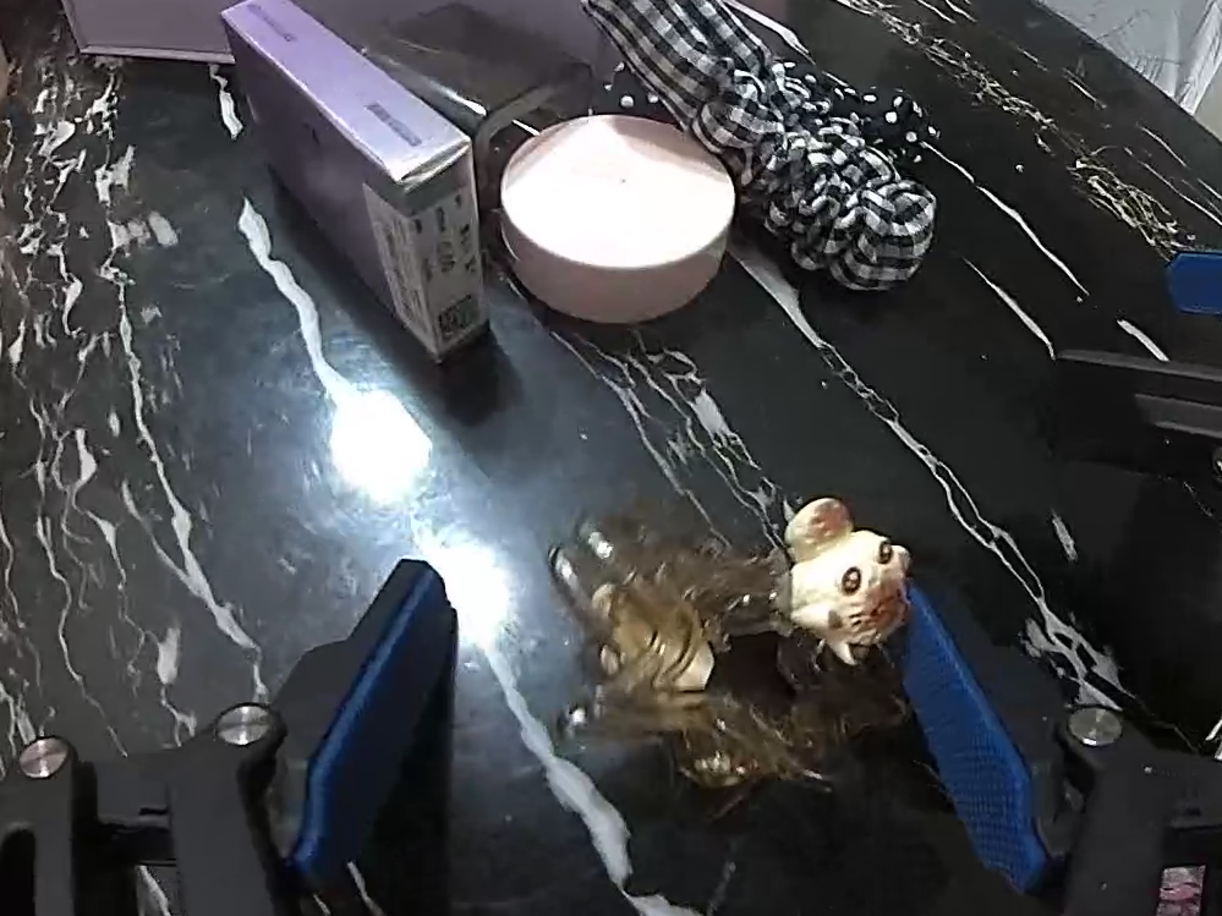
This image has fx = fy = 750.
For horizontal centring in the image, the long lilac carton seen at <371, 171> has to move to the right.
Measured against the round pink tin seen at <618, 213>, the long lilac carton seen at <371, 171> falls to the left in the image.
